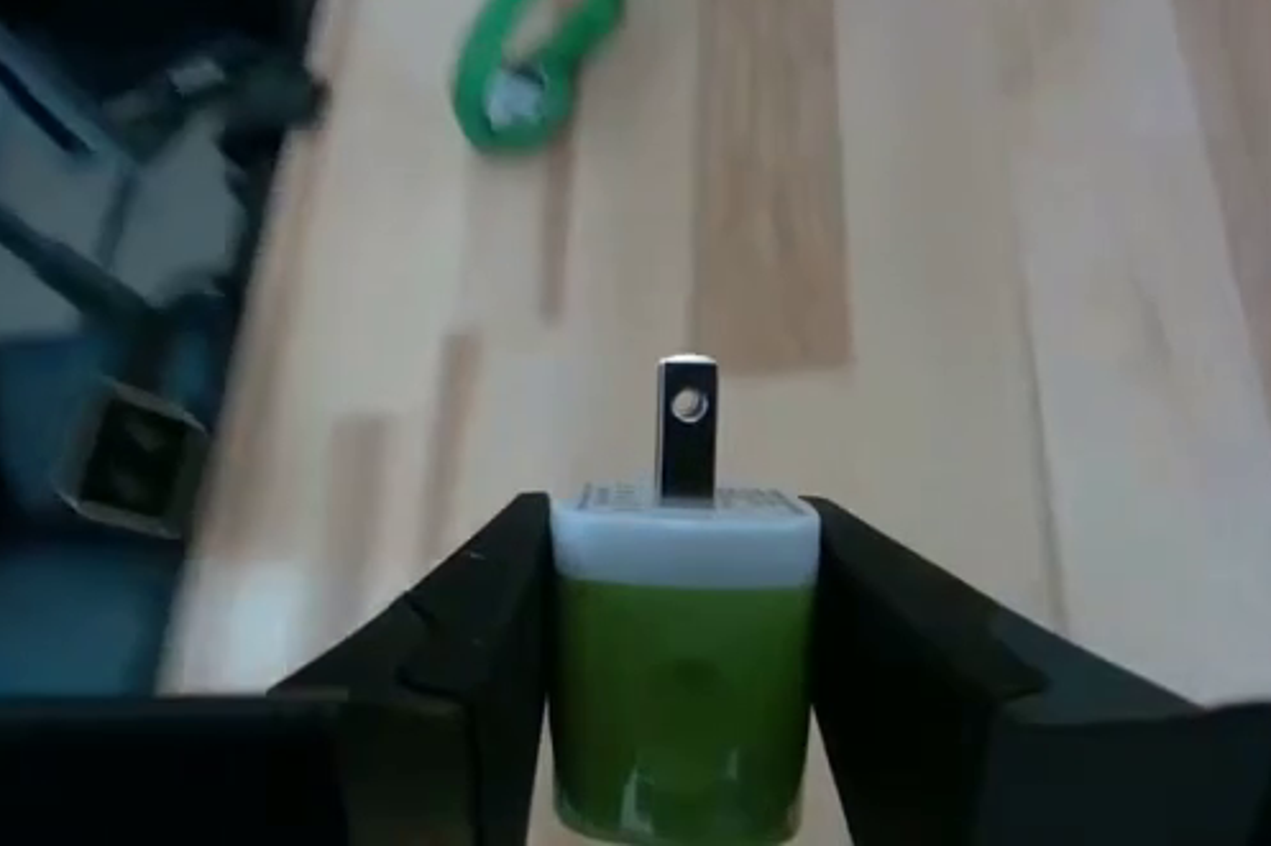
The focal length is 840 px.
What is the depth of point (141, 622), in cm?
30.1
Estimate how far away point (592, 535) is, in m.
0.085
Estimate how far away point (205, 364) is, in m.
0.334
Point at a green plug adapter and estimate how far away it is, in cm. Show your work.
Pixel: (676, 670)
Edges: (556, 600), (814, 600)
Size in the image = 814 - 556 = 258 px
Physical size ~ 2.7 cm
Distance from the camera = focal length * physical size / size in the image = 840 * 2.7 / 258 = 8.8 cm
